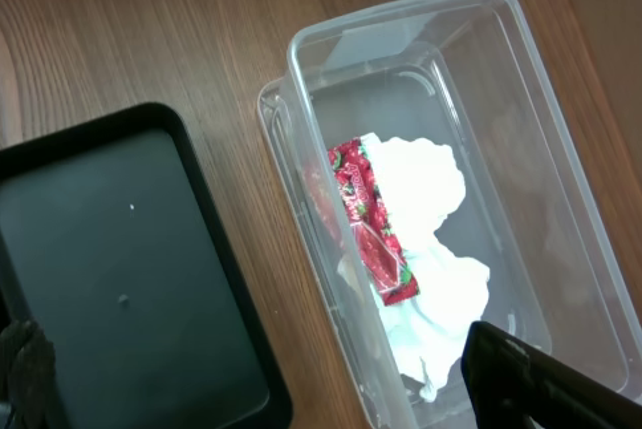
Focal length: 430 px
Camera view: the red wrapper at [380, 249] left or right of the gripper? Return JSON. Answer: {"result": "right"}
How far forward must the end effector still travel before its fingertips come level with the red wrapper at [380, 249] (cm)? Return JSON. Answer: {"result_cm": 21.9}
What's the camera depth reading for the black tray at [88, 249] (cm)? Return JSON. Answer: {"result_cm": 34.7}
do i go right to grab the black tray at [88, 249]? Return JSON. Answer: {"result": false}
